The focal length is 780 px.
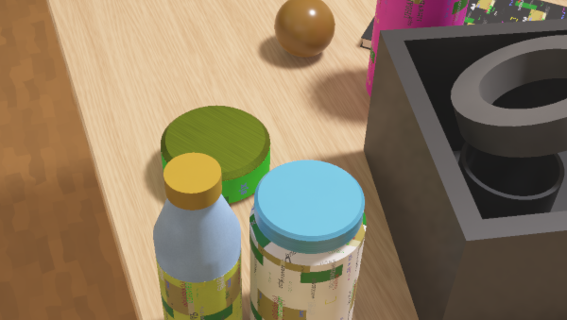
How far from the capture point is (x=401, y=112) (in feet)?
1.74

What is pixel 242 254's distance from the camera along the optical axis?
1.864ft

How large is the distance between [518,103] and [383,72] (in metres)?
0.13

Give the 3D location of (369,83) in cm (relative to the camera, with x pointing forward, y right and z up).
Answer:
(68.8, 7.5, 6.7)

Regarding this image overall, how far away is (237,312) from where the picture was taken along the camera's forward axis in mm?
481

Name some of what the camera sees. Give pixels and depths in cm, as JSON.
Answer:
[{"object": "bottle", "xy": [198, 263], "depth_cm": 42.5}, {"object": "jar", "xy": [304, 256], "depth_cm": 43.5}, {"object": "ball", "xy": [304, 25], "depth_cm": 69.9}, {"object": "can", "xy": [223, 143], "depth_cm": 60.1}]

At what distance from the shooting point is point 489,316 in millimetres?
486

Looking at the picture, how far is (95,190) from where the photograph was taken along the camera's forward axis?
187.7cm

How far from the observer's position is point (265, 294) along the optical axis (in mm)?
470

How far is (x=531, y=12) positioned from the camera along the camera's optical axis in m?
0.79

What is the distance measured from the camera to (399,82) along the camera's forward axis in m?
0.53

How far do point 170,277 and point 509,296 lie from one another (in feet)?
0.68

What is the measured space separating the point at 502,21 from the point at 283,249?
44.2 cm

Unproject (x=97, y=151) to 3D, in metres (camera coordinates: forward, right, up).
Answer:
(0.641, -0.151, 0.007)
